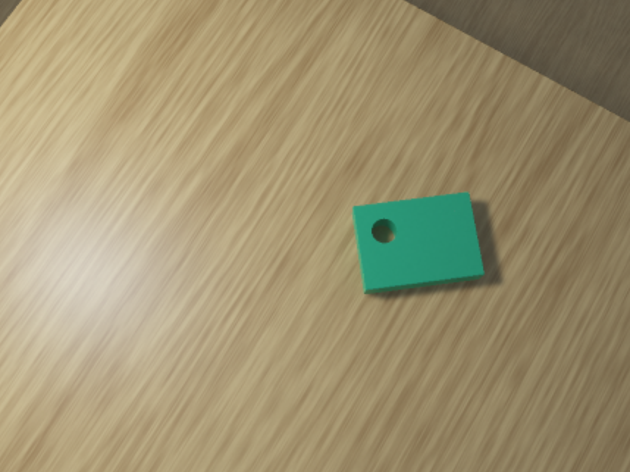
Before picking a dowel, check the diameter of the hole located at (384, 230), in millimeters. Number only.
19
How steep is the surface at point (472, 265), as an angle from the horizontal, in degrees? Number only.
0
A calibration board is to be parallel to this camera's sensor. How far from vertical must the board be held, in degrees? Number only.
75
